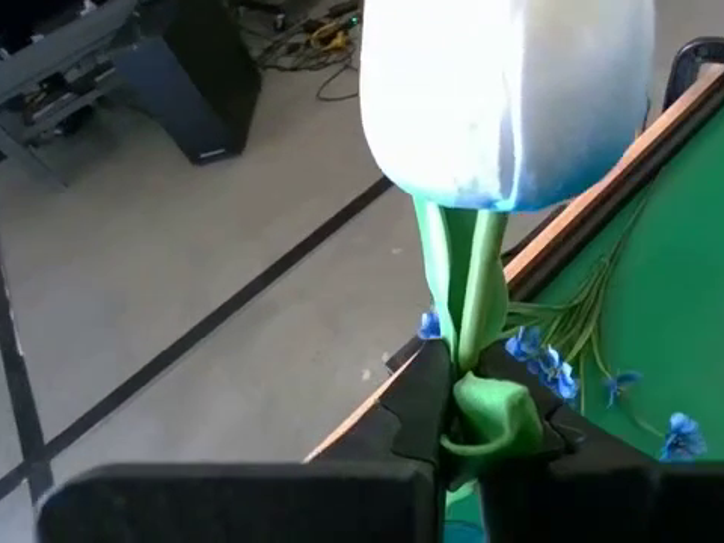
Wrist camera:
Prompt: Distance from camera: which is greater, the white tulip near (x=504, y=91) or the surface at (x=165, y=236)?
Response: The surface at (x=165, y=236).

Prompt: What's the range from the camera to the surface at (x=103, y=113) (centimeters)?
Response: 292.4 centimeters.

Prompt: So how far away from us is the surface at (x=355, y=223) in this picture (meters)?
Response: 1.735 meters.

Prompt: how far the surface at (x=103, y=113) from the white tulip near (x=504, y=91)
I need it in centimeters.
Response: 333.0 centimeters.

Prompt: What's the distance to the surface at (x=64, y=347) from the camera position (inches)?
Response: 73.0 inches.

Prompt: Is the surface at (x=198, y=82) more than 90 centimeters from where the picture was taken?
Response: Yes.

